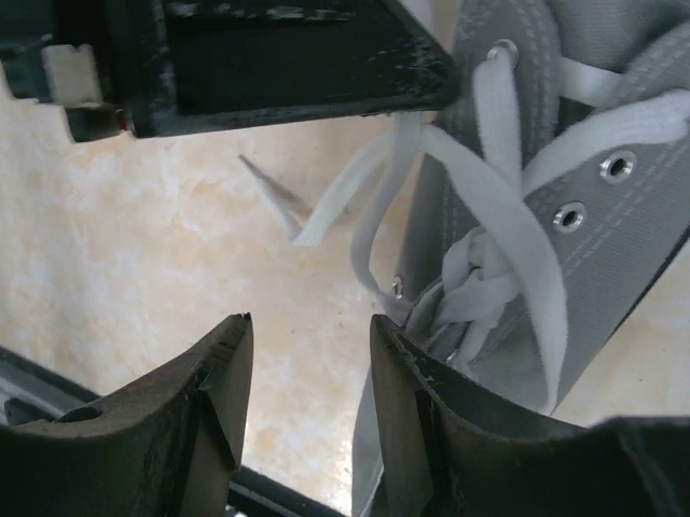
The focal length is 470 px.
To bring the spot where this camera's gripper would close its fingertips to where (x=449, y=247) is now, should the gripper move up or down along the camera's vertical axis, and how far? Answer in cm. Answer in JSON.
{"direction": "up", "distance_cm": 2.5}

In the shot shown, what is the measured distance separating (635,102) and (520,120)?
0.026 m

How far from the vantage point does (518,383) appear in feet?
0.484

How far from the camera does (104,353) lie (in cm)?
34.5

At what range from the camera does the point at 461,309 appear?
12.7cm

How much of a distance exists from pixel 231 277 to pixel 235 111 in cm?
16.4

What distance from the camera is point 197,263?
0.269m

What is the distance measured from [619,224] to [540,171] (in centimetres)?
2.9

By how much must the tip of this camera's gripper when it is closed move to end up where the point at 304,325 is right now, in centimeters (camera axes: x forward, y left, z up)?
(9.4, 0.9, -1.4)

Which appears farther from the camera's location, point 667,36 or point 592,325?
point 592,325

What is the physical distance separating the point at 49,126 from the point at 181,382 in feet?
0.976

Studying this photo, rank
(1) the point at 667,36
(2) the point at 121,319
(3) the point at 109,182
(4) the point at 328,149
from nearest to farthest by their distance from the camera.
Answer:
(1) the point at 667,36
(4) the point at 328,149
(3) the point at 109,182
(2) the point at 121,319

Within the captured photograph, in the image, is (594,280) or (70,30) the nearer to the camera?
(70,30)

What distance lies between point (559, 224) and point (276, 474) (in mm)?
235

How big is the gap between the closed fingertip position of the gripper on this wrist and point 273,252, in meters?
0.098

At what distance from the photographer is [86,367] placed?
364 mm

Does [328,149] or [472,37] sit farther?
[328,149]

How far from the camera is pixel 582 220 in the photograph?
12.7 centimetres

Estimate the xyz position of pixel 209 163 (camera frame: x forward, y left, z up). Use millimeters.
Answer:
(245, 72, 51)

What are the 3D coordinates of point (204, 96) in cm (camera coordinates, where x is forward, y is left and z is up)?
(10.3, 3.2, 3.6)

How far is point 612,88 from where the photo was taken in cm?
12.1

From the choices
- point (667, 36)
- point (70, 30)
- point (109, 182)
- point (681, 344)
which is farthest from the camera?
point (109, 182)

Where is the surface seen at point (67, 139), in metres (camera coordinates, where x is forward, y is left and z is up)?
(0.299, 0.185, 0.079)

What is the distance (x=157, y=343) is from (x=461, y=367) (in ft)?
0.774

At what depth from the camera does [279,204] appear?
0.230 metres

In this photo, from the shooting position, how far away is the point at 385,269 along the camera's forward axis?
0.211 m

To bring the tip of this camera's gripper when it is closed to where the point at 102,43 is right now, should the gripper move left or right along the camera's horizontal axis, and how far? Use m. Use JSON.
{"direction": "left", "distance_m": 0.035}
